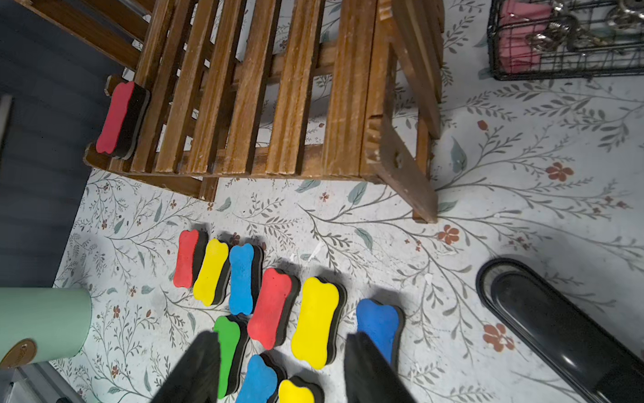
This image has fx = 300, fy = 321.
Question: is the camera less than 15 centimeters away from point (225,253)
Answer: No.

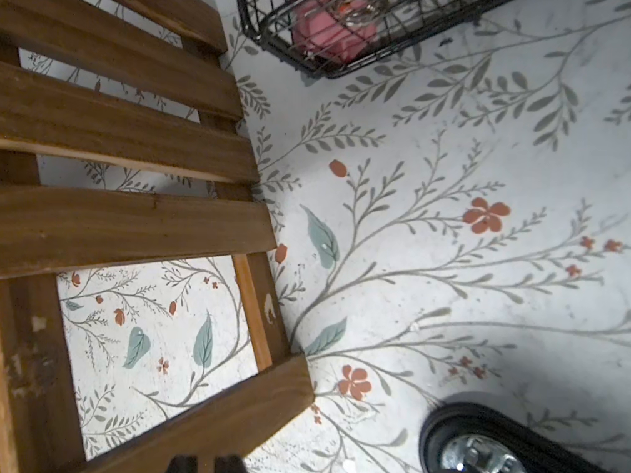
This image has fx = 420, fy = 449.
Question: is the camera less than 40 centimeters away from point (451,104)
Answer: Yes.

